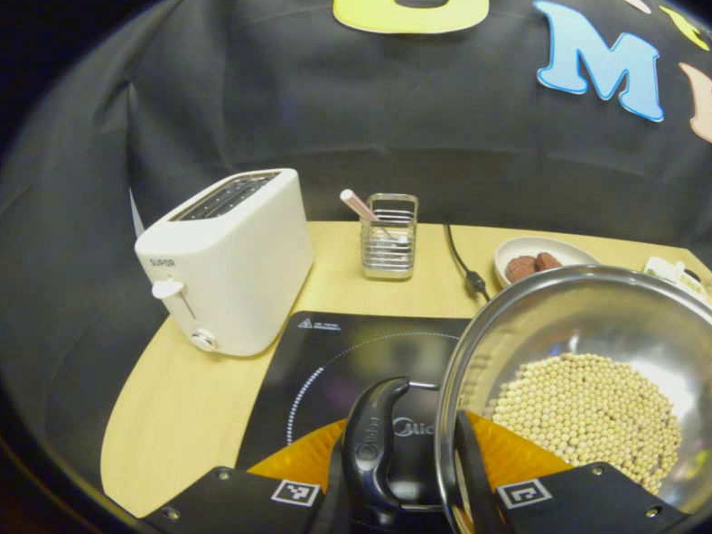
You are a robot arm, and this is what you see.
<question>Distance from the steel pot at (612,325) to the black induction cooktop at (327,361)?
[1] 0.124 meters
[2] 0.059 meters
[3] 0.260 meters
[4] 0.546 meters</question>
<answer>[3]</answer>
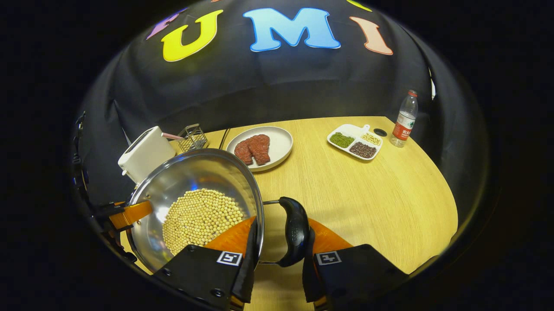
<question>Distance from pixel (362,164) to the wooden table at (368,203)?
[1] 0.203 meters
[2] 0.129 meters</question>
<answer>[2]</answer>
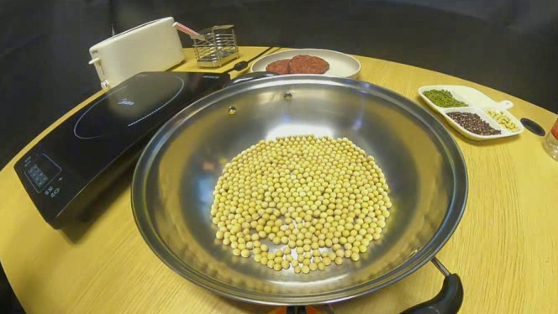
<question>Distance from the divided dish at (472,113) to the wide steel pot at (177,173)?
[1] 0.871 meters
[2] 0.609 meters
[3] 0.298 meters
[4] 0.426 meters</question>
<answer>[4]</answer>
